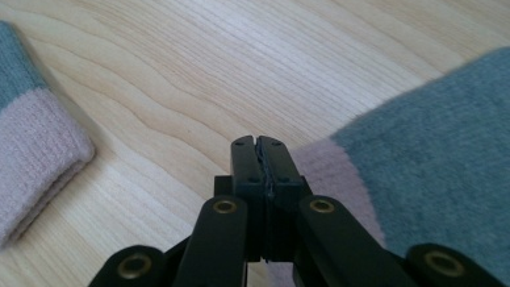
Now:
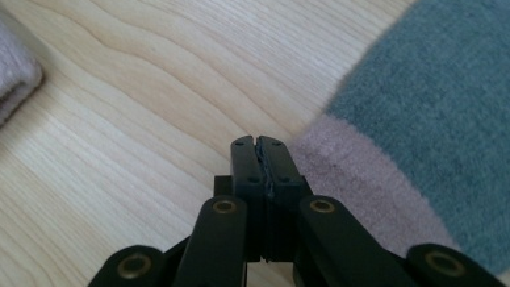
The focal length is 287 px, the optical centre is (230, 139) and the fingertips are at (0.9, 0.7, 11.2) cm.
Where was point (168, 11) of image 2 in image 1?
[202, 98]
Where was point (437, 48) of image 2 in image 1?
[439, 120]
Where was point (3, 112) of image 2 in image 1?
[60, 184]
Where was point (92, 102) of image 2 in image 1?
[135, 176]
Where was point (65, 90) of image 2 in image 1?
[111, 164]
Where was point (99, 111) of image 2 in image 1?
[141, 184]
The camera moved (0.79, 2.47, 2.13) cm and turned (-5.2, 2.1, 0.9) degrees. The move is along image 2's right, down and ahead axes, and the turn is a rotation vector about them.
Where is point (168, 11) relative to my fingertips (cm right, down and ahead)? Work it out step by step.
Same point in image 1: (202, 98)
Lens distortion: small
With the camera's turn undone = (202, 98) rotated by (5.2, -2.1, -0.9) degrees = (190, 71)
Parallax in y = 71 − 11 = 60 px
Pixels from centre = 71 − 139 = -68 px
Depth = (focal length × move down − pixels from centre × move ahead) / parallax = (287 × 2.47 − (-68) × 2.13) / 60 = (708.89 − (-144.84)) / 60 = 853.73 / 60 = 14.2 cm
Right of the camera = (x − centre x) × depth / focal length = (168 − 230) × 14.2 / 287 = -3.1 cm
Down from the camera = (y − centre y) × depth / focal length = (11 − 139) × 14.2 / 287 = -6.3 cm
From the fingertips = (right, down, depth) − fingertips = (-3.1, -6.3, 14.2) − (0.9, 0.7, 11.2) = (-4.0, -7.0, 3.0) cm
Would closing now pinch that exact spot? no
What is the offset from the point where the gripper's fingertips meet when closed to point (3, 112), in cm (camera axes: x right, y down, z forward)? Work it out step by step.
Same point in image 1: (60, 184)
Lens distortion: small
With the camera's turn undone = (60, 184) rotated by (5.2, -2.1, -0.9) degrees = (48, 161)
Parallax in y = 161 − 112 = 49 px
Pixels from centre = 161 − 139 = 22 px
Depth = (focal length × move down − pixels from centre × move ahead) / parallax = (287 × 2.47 − 22 × 2.13) / 49 = (708.89 − 46.86) / 49 = 662.03 / 49 = 13.5 cm
Right of the camera = (x − centre x) × depth / focal length = (3 − 230) × 13.5 / 287 = -10.7 cm
Down from the camera = (y − centre y) × depth / focal length = (112 − 139) × 13.5 / 287 = -1.3 cm
From the fingertips = (right, down, depth) − fingertips = (-10.7, -1.3, 13.5) − (0.9, 0.7, 11.2) = (-11.6, -2.0, 2.3) cm
Would closing now pinch that exact spot? no
